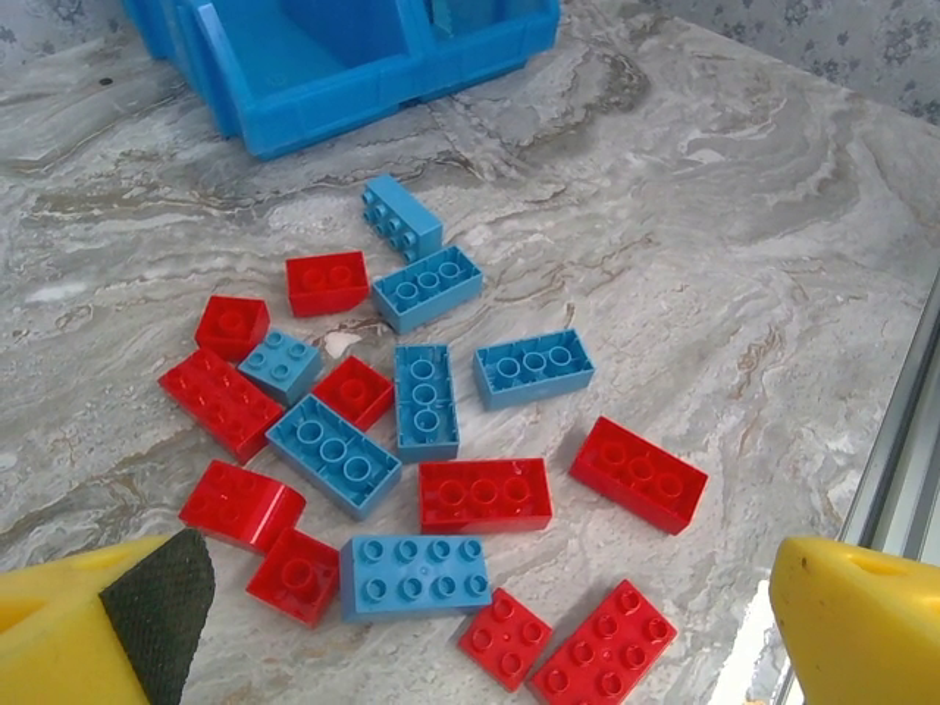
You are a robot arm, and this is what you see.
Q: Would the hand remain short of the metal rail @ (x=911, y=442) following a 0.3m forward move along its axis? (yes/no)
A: No
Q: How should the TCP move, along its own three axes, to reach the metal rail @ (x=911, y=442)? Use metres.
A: 0.266 to the right / 0.131 down / 0.230 forward
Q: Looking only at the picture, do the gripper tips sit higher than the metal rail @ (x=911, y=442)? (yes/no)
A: No
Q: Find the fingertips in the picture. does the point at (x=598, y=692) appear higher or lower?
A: Lower
